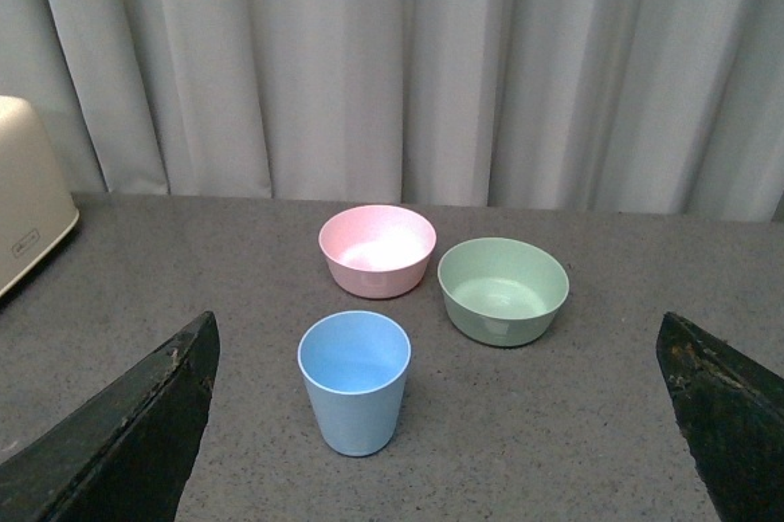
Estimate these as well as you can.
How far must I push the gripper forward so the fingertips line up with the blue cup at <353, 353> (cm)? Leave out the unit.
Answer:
22.6
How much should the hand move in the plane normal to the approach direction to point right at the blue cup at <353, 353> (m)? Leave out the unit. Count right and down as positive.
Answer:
[-0.032, 0.237]
